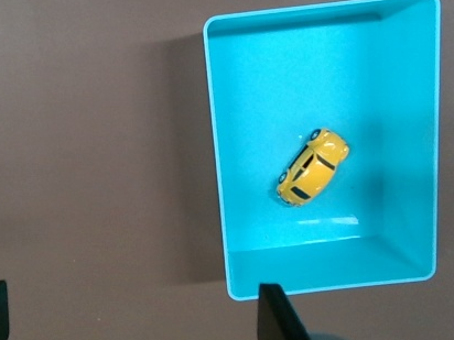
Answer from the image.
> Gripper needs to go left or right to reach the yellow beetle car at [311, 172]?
right
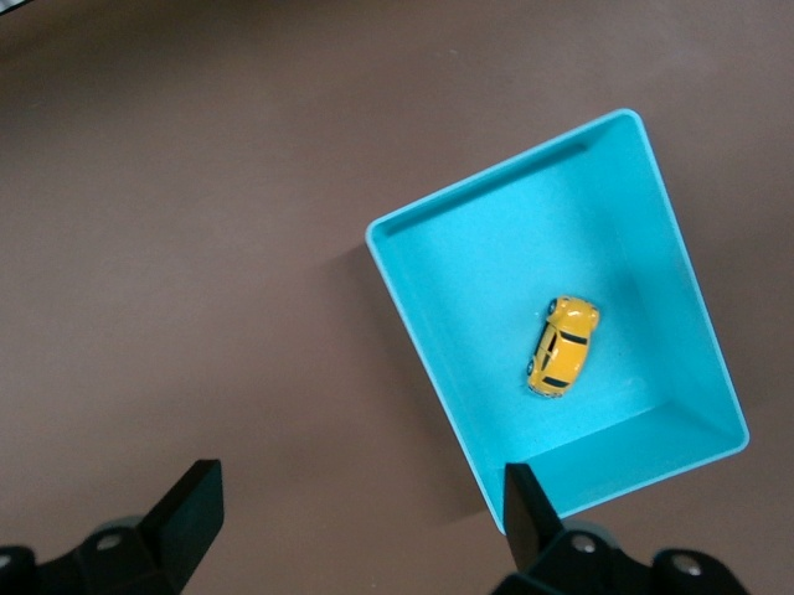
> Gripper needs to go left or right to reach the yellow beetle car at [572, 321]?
right
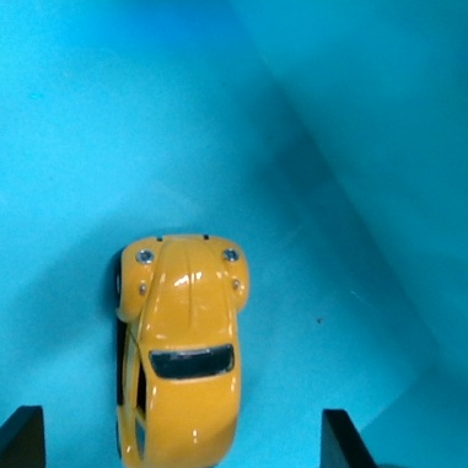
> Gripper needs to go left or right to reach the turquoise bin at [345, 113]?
right
